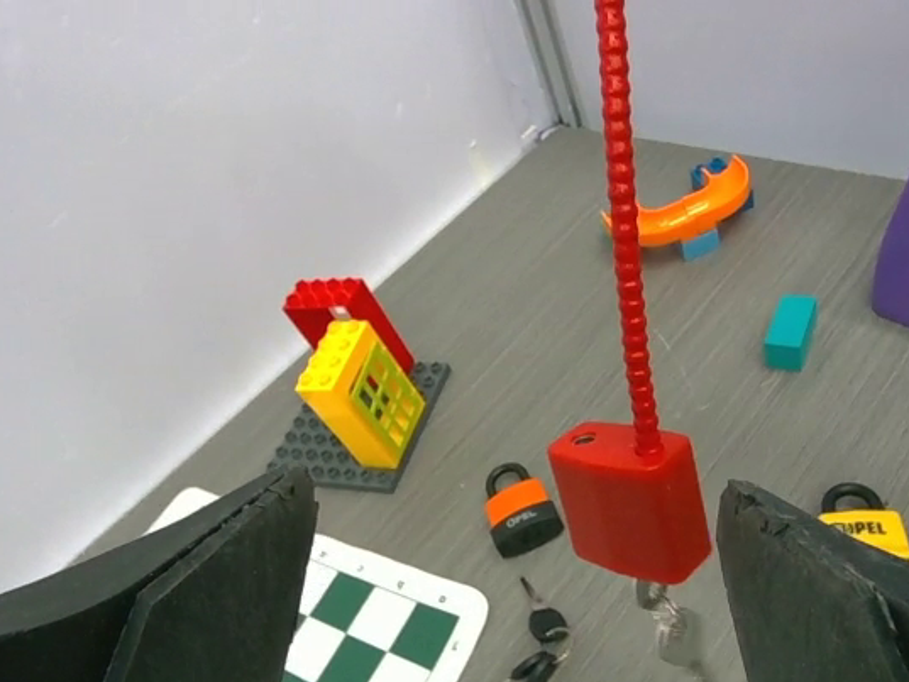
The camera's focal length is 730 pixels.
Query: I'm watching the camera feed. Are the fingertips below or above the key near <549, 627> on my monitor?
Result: Above.
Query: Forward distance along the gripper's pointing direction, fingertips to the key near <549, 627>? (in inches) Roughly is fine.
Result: 4 in.
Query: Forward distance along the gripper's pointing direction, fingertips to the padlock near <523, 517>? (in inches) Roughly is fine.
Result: 7 in.
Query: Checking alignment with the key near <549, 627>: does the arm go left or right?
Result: Right.
